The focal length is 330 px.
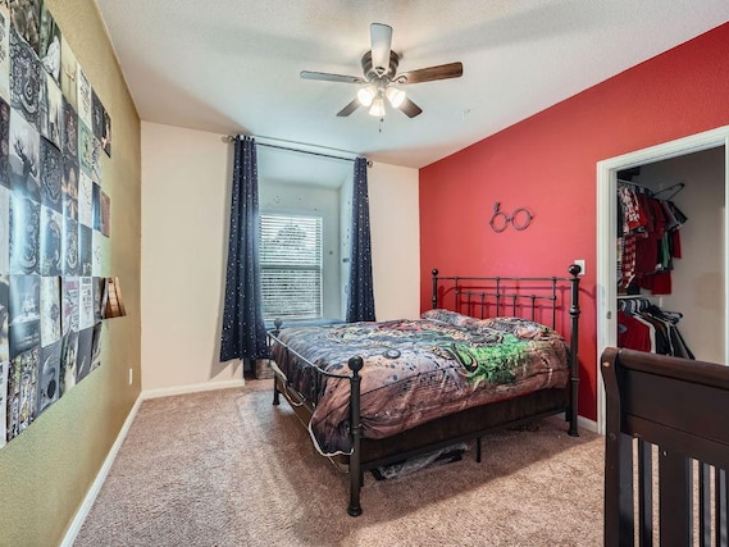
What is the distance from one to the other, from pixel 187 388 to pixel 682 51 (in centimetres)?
485

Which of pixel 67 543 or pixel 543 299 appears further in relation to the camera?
pixel 543 299

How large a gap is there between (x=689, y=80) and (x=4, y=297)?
144 inches

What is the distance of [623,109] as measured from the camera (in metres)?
2.53

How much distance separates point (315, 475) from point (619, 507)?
164 centimetres

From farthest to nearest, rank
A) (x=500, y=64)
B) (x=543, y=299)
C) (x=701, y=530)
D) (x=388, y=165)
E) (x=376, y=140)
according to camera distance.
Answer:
1. (x=388, y=165)
2. (x=376, y=140)
3. (x=543, y=299)
4. (x=500, y=64)
5. (x=701, y=530)

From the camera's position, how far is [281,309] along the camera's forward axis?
4467 mm

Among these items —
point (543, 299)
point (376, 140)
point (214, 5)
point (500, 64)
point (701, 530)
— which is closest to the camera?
point (701, 530)

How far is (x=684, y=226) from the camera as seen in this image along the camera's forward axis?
133 inches

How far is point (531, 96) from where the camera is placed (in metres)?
2.84

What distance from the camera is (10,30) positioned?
102 centimetres

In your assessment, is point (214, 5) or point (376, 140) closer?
point (214, 5)

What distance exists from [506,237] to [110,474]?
145 inches

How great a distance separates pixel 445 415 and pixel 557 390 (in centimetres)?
116

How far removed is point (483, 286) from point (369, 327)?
145cm

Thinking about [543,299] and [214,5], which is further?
[543,299]

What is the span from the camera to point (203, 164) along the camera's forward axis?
11.5 feet

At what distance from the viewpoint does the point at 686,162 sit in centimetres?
336

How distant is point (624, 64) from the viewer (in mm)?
2438

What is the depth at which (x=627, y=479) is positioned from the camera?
2.64 feet

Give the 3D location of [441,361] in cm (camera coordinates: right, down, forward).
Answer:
(46, 53, 201)

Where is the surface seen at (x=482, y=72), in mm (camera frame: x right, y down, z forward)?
(875, -1501, 2505)

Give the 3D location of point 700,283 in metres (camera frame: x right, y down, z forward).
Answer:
(3.21, 0.10, 3.27)
